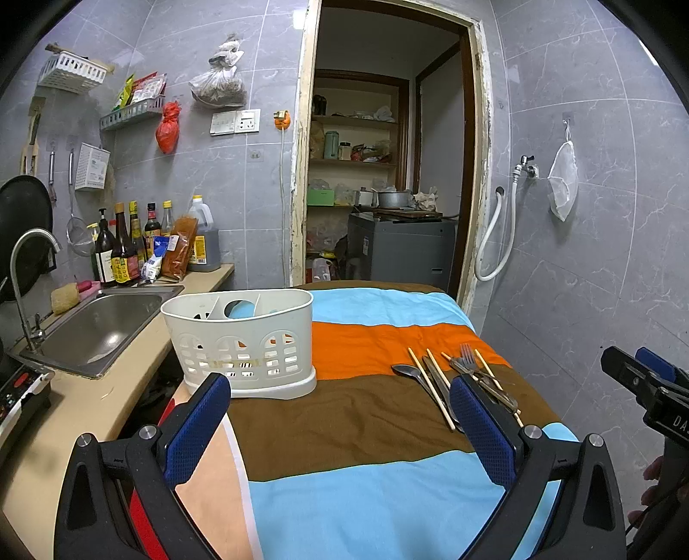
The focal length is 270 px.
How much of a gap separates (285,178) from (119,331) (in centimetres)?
74.1

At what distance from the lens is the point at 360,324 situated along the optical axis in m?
0.52

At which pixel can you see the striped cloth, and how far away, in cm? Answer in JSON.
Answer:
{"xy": [366, 496], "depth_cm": 19.5}

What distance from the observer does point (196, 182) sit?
75.6 cm

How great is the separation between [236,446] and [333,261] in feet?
5.91

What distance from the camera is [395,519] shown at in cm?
17.0

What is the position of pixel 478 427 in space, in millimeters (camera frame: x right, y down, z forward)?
(50, 46, 79)

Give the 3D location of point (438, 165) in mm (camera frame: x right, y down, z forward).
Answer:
(653, -903, 1523)

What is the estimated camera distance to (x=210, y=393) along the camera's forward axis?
3.53 inches

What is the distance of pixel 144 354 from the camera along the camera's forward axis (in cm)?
36.6

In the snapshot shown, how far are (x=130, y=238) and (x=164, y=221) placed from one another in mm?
155

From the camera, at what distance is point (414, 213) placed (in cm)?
139.6

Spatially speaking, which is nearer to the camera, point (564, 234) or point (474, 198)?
point (564, 234)

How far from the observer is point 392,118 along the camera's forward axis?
5.999 feet

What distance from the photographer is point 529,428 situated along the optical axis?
2.45 inches

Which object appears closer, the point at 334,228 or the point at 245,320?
the point at 245,320

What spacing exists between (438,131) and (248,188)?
4.571 feet

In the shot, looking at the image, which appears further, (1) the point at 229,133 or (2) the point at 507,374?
(1) the point at 229,133
